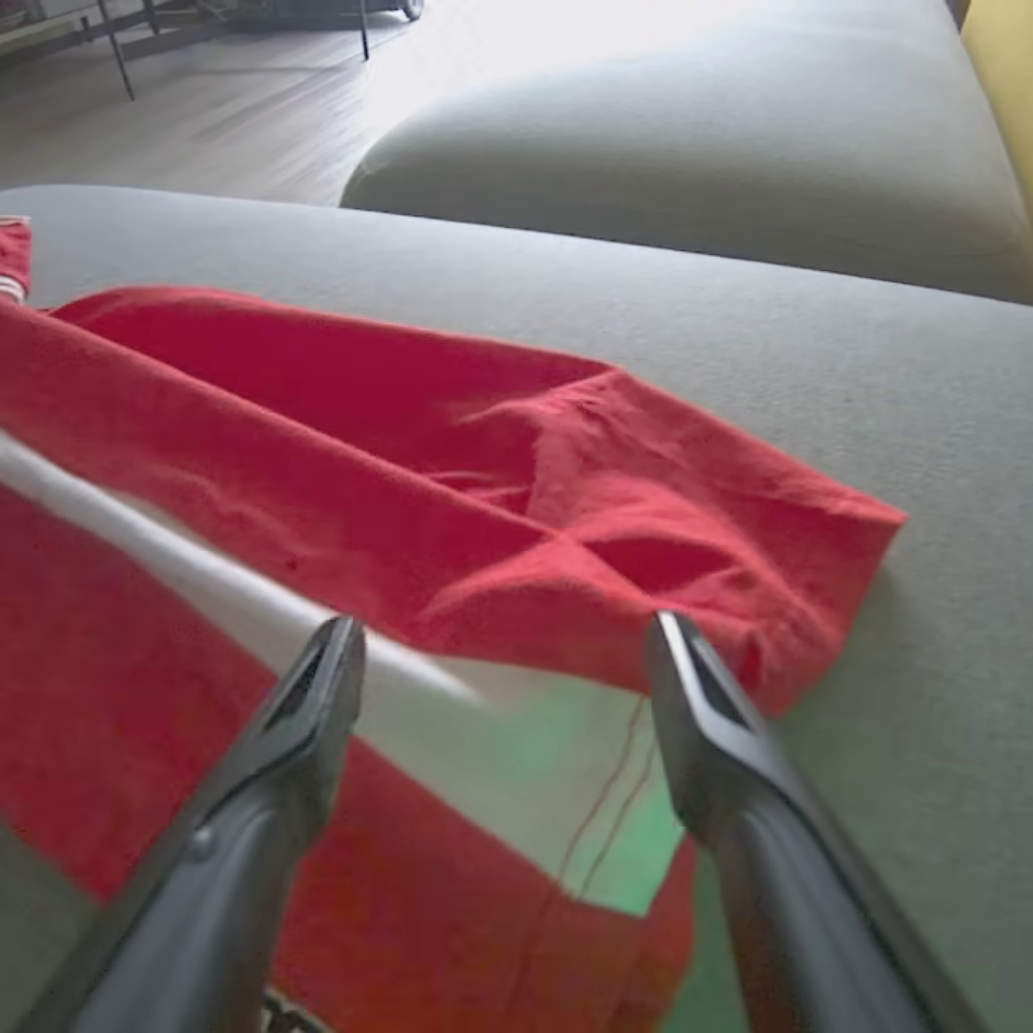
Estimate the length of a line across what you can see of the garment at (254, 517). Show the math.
True span ≈ 18.1 cm
Opposite edges: (80, 881), (350, 319)
Span in the image = √((350 - 80)² + (881 - 319)²) = 623 px
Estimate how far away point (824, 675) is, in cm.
18.4
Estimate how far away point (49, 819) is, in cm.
15.9
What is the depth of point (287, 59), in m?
2.149
